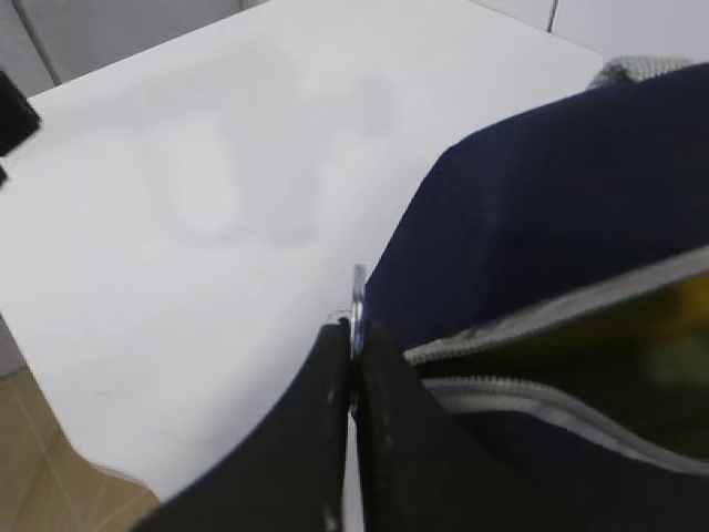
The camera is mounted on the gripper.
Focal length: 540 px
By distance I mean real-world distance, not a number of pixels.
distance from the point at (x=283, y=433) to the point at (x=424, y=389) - 2.5 cm
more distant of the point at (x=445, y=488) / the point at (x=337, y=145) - The point at (x=337, y=145)
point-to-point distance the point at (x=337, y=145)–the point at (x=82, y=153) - 23.5 cm
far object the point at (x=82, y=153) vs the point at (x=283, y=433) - The point at (x=82, y=153)
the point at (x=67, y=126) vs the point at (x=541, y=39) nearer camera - The point at (x=67, y=126)
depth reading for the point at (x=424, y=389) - 8.9 cm
